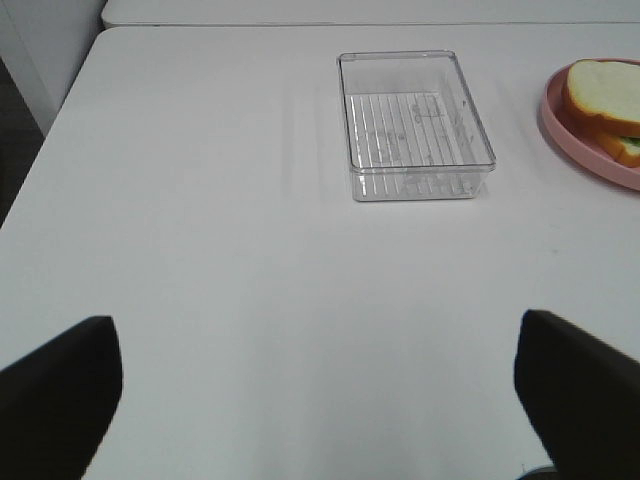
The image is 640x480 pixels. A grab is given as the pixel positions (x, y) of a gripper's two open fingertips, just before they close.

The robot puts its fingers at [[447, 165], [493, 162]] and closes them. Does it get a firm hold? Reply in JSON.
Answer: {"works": false, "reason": "off_balance"}

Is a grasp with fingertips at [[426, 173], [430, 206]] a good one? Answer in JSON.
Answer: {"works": true}

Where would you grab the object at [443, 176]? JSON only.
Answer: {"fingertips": [[440, 123], [486, 122]]}

